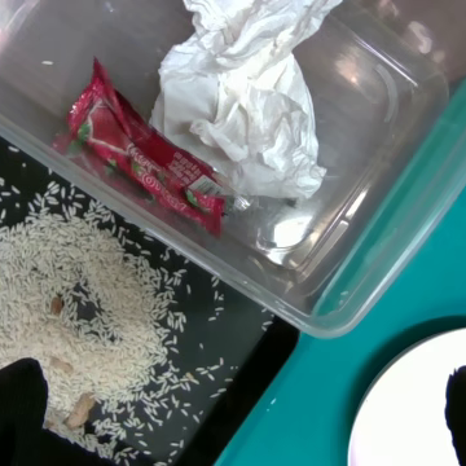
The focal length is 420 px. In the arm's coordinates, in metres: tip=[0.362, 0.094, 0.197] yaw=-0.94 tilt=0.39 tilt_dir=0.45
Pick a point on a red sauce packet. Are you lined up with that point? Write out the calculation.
Red sauce packet: pixel (108, 124)
Where the gripper would land: (229, 290)
Error right in the picture ≈ -0.072 m
Error up in the picture ≈ 0.087 m
Picture right, in the arm's axes = (cos(yaw), sin(yaw)) = (cos(-0.94), sin(-0.94)) = (0.590, -0.808)
Picture up, in the arm's axes = (-sin(yaw), cos(yaw)) = (0.808, 0.590)
Move = error right × picture right + error up × picture up = -0.072 × (0.590, -0.808) + 0.087 × (0.808, 0.590) = (0.028, 0.110) m
Goal = tip + move = (0.362, 0.094) + (0.028, 0.110) = (0.390, 0.204) m
Length of the move = √(0.028² + 0.110²) = 0.114 m
Lined up (within 0.02 m)? 0.114 ≥ 0.02, so no
